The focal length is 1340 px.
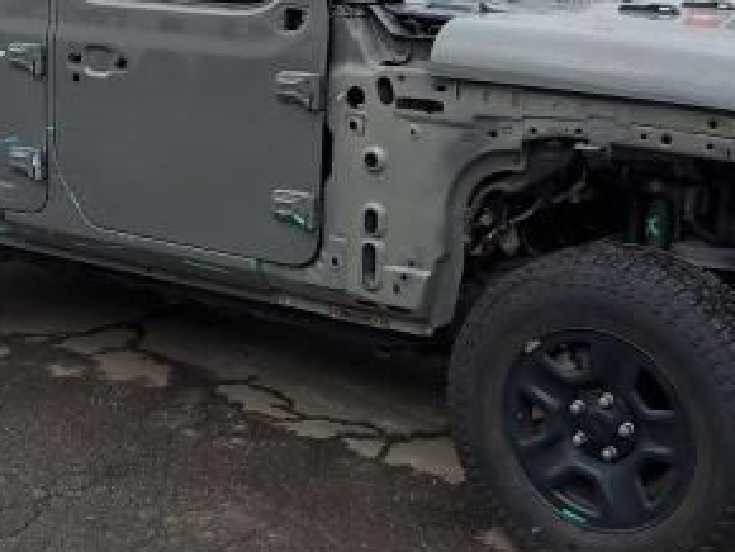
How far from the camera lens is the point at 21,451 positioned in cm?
416

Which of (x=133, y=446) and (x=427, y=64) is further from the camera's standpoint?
(x=133, y=446)

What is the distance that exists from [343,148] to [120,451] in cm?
122

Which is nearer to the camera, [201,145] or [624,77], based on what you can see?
[624,77]

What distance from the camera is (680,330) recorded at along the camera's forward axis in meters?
3.13

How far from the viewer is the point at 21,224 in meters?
4.53

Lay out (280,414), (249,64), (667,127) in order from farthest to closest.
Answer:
(280,414)
(249,64)
(667,127)

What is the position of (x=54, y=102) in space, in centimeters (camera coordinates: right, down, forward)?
(-100, -56, 427)

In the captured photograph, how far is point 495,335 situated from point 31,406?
6.04 feet

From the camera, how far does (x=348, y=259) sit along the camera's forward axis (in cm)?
376

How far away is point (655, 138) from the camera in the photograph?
314 centimetres

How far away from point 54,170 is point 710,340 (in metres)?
2.25

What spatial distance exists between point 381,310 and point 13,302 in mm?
2382

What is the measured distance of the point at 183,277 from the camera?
4.25 m

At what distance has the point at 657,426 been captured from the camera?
326cm

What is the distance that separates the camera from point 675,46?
3.16 m

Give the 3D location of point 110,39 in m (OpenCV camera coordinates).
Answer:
(-0.79, -0.73, 4.10)

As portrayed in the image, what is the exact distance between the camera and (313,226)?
150 inches

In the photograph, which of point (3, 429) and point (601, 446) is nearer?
point (601, 446)

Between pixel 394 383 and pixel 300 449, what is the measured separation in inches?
26.3

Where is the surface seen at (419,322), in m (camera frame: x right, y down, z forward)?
(0.14, 0.13, 3.74)

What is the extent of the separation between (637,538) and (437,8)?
4.91ft

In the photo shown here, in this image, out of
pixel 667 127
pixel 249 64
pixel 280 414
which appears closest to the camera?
pixel 667 127
